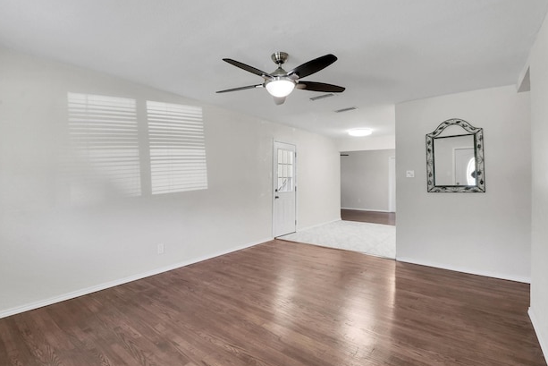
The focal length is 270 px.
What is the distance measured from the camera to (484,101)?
3.48 metres

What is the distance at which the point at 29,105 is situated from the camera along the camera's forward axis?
2.58m

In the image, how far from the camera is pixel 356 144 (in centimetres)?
766

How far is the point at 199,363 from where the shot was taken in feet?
5.97

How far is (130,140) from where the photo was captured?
10.7ft

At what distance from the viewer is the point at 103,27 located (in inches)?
82.8

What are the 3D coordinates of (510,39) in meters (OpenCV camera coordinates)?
(2.01, -1.22, 2.28)

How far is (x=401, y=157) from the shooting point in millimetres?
4104

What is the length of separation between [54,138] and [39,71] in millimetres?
662

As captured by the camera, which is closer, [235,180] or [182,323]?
[182,323]

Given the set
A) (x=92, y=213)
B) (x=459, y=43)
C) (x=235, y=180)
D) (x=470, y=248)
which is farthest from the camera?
(x=235, y=180)

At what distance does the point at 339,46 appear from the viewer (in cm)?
237

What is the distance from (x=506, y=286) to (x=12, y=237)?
5.22 m

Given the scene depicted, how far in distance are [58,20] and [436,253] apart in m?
4.87

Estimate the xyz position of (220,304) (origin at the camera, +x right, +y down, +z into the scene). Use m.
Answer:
(-0.54, 1.21, 2.68)

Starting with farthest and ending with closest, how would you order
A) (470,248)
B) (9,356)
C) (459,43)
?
(470,248)
(459,43)
(9,356)

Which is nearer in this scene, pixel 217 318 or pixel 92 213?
pixel 217 318

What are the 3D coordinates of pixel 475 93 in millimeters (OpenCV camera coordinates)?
(2656, -1181, 3536)

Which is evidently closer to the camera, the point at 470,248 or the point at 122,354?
the point at 122,354

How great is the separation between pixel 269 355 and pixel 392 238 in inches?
174

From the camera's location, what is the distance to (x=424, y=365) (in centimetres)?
179

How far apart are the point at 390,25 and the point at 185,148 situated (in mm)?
2957

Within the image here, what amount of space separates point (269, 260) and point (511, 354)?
283cm
